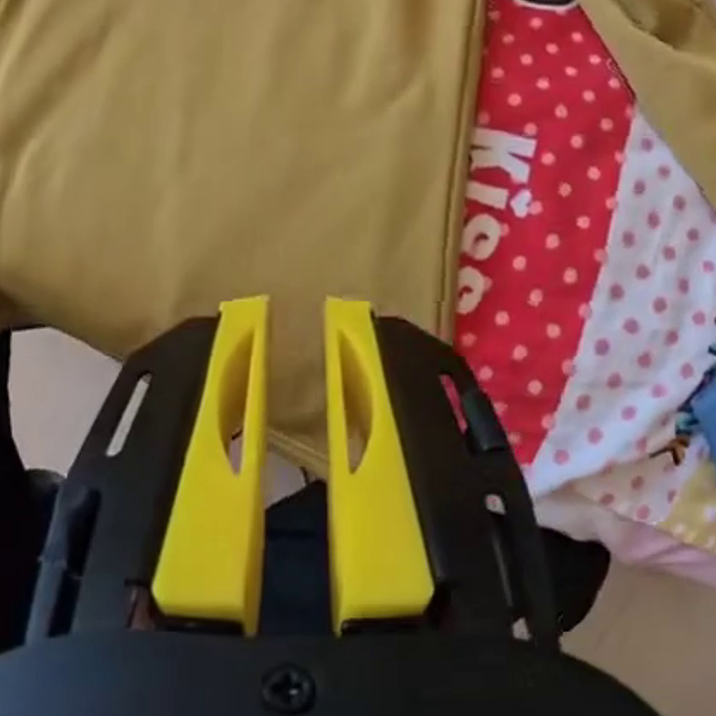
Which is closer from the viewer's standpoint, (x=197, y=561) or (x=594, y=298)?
(x=197, y=561)

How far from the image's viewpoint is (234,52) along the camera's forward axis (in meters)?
0.26

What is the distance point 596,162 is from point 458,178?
7.9 cm

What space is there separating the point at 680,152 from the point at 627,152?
1.30 inches

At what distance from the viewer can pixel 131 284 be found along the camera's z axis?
0.28 metres

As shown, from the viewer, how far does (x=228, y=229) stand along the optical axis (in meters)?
0.26

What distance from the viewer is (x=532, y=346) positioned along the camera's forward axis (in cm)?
24.5

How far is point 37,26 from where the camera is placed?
0.897 feet

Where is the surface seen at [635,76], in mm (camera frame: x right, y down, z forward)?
(164, -153, 224)

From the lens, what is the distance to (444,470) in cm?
8.0

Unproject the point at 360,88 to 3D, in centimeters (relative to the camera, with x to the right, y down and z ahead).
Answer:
(0.5, -14.9, 24.6)

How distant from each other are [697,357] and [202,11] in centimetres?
36.7

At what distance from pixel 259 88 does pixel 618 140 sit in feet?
0.69

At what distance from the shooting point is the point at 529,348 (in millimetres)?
245

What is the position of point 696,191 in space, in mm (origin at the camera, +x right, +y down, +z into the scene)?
(196, -88, 232)

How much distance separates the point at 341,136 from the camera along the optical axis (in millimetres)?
249

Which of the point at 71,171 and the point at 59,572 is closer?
the point at 59,572

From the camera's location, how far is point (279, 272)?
0.852 feet

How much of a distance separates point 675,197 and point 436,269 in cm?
14.6

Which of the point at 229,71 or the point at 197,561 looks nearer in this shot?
the point at 197,561

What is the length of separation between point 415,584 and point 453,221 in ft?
0.69
